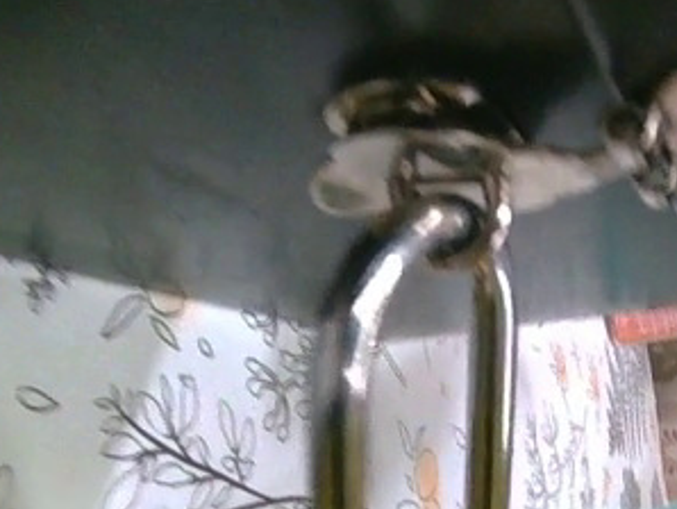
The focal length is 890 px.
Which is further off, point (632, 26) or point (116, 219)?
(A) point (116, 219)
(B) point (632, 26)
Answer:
A
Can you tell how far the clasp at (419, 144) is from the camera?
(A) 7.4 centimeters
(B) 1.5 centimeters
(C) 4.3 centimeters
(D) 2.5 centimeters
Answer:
A
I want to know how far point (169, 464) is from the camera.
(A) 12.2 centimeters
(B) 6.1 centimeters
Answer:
A
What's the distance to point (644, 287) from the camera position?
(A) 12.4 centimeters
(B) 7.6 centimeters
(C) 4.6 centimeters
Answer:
A
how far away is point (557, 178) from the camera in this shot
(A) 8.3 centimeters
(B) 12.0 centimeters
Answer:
A
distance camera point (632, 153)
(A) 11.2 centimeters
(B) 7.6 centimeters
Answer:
B
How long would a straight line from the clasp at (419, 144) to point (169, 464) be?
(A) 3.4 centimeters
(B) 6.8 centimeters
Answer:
B
